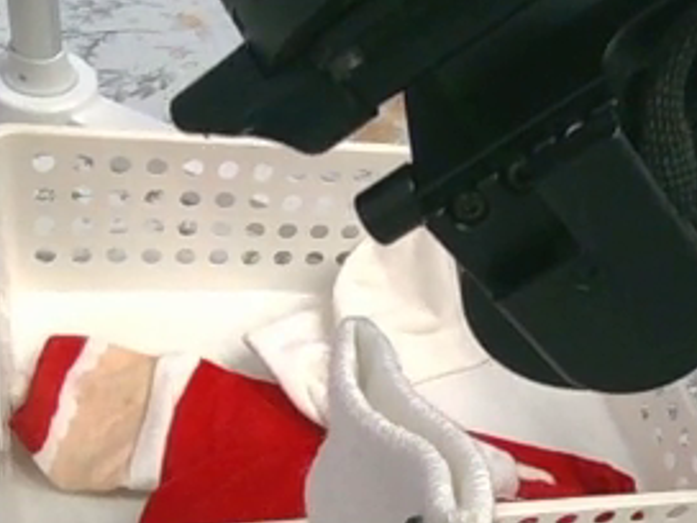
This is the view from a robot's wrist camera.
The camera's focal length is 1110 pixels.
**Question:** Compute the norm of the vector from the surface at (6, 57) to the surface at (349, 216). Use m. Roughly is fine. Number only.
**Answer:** 0.20

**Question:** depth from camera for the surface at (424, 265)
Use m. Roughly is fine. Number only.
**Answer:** 0.53

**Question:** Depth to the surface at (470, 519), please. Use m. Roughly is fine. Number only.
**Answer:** 0.13

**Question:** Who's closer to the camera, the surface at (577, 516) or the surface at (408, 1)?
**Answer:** surface at (408, 1)

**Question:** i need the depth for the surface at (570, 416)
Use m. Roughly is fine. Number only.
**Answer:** 0.51

